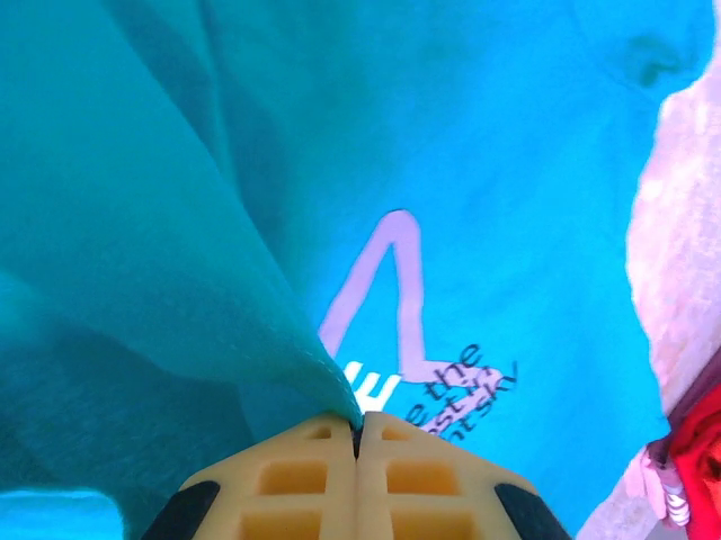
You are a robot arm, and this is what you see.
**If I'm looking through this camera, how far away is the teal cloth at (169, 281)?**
4.3in

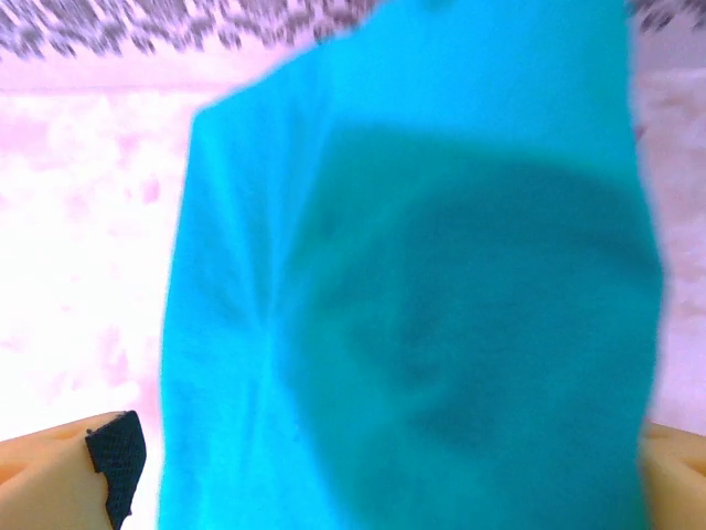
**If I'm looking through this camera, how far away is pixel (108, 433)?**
3.3in

